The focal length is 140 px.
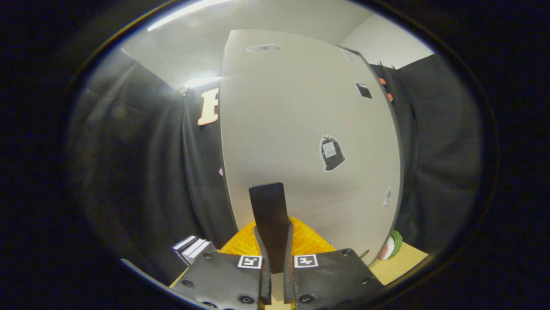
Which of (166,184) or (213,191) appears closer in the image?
(166,184)

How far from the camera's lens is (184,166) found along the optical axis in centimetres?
73.3

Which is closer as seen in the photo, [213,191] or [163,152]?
[163,152]

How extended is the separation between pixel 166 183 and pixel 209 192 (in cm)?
27.4

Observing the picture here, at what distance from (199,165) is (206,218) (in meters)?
0.391

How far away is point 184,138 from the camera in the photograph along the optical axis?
0.736 meters

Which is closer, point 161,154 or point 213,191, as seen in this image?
point 161,154

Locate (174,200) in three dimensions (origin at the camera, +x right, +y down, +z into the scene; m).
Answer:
(-0.594, 0.263, 0.611)

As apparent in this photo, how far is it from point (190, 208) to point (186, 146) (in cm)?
44.2

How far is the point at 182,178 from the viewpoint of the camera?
71.4 centimetres

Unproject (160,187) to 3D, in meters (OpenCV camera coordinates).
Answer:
(-0.630, 0.162, 0.544)

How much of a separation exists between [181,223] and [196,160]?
1.494 feet

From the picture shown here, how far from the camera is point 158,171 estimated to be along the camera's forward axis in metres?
0.551

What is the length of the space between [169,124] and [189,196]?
1.713 ft

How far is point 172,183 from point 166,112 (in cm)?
49.4

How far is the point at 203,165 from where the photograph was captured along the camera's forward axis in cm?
76.3

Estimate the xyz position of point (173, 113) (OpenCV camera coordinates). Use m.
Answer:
(-0.665, -0.339, 0.662)

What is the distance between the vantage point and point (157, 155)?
0.553 m

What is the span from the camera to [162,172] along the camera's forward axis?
0.573 metres

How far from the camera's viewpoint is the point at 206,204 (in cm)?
75.5

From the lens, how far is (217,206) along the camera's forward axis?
0.769 metres
